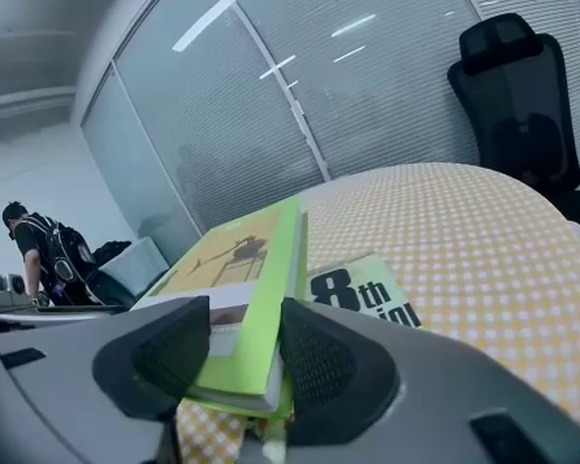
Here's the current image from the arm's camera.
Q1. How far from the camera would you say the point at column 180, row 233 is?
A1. It's roughly 157.4 centimeters from the lens.

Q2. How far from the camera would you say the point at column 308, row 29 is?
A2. It's roughly 65.2 centimeters from the lens.

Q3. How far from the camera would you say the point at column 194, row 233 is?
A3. It's roughly 152.1 centimeters from the lens.

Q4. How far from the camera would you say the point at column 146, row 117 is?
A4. It's roughly 105.4 centimeters from the lens.

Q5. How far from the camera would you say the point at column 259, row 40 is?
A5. It's roughly 71.0 centimeters from the lens.

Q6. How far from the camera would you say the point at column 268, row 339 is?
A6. It's roughly 10.3 centimeters from the lens.

